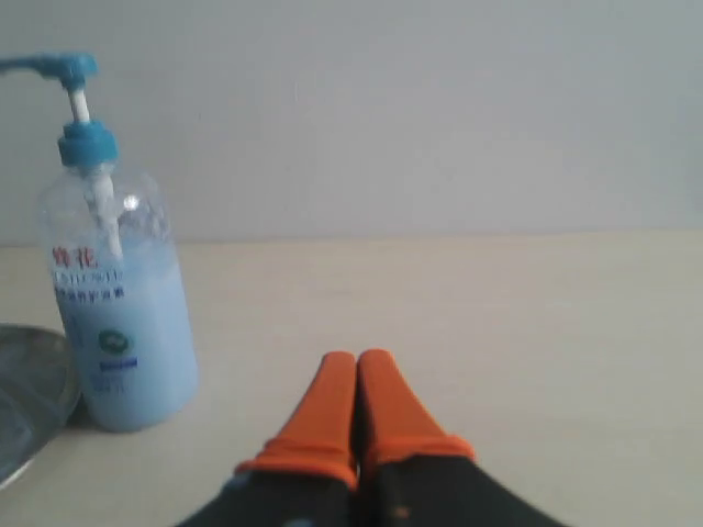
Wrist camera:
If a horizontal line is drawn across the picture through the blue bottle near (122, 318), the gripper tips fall below it.
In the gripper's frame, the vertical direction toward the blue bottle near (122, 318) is down.
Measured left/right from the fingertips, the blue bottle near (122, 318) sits 15.5 cm to the left.
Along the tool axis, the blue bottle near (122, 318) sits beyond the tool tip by 23.5 cm.
